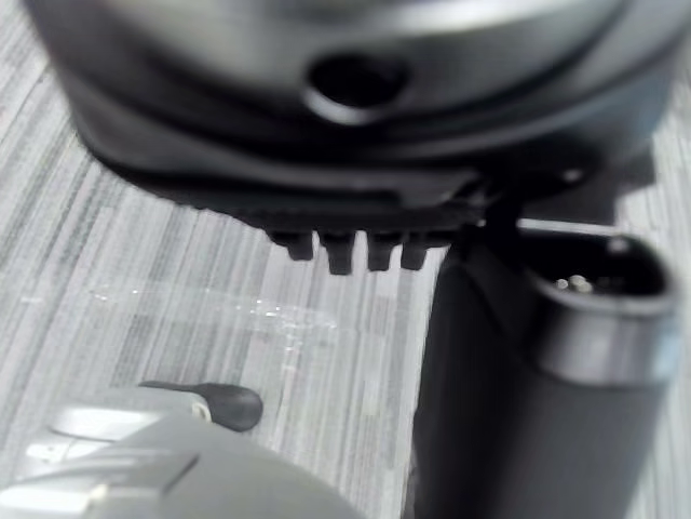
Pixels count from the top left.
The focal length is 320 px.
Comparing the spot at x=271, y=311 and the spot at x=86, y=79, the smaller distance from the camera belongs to the spot at x=86, y=79.
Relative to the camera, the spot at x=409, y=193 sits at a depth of 0.049 m.
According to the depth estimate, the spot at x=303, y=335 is 0.597 m from the camera.
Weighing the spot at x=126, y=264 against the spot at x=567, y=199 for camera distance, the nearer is the spot at x=567, y=199.
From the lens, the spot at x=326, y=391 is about 0.591 m away.
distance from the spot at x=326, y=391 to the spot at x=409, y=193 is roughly 0.588 m
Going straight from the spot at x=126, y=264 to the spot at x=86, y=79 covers 0.599 m.
